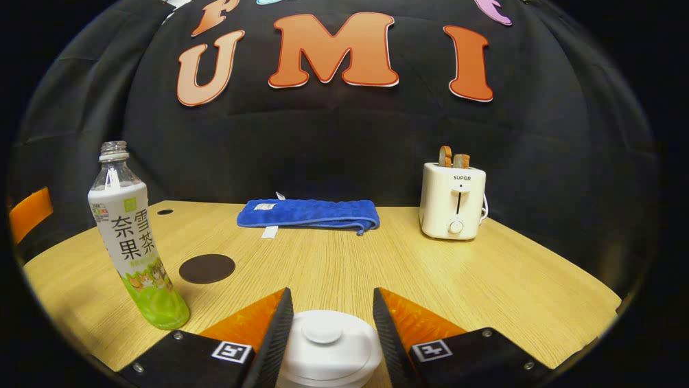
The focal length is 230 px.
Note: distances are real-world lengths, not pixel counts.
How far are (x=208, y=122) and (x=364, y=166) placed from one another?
0.549 meters

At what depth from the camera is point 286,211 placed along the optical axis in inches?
20.98

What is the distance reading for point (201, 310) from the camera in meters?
0.180

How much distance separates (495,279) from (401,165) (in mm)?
461

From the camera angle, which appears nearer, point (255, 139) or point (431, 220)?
point (431, 220)

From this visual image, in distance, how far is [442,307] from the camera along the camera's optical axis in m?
0.213

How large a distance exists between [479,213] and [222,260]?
50.2 centimetres

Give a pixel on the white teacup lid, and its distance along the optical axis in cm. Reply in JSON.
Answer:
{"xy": [328, 349], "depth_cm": 9.9}

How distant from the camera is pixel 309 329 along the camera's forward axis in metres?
0.111

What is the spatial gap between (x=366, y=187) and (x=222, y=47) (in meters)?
0.767

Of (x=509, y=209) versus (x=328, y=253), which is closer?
(x=328, y=253)

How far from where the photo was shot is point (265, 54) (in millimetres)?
545

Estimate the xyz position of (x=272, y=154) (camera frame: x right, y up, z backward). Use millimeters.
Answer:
(-222, 140, -644)

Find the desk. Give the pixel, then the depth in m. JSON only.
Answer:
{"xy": [506, 280], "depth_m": 0.247}

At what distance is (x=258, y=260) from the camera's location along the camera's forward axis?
0.332 metres

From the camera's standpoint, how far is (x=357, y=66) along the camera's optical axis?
554mm

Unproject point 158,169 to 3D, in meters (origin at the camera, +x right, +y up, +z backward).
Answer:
(-0.749, 0.119, -0.651)

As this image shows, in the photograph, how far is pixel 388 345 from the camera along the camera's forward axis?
0.083 metres

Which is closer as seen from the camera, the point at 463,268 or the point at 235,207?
the point at 463,268
